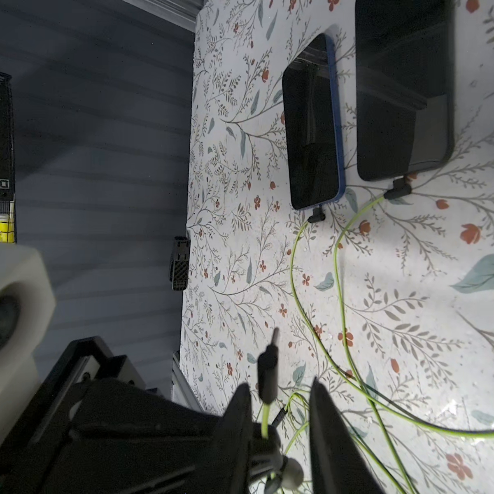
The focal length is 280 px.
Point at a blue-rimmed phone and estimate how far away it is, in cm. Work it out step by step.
Location: (311, 127)
Edges: (305, 47), (319, 206)
Apparent size = √((319 − 305)² + (206 − 47)²) = 160 px
Physical size ≈ 14.8 cm
Depth = focal length × physical size ÷ apparent size = 280 × 14.8 ÷ 160 = 25.9 cm
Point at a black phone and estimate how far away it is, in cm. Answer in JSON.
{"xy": [403, 94], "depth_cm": 19.7}
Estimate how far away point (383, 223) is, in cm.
21.6
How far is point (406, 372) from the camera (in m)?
0.200
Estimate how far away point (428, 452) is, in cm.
18.7
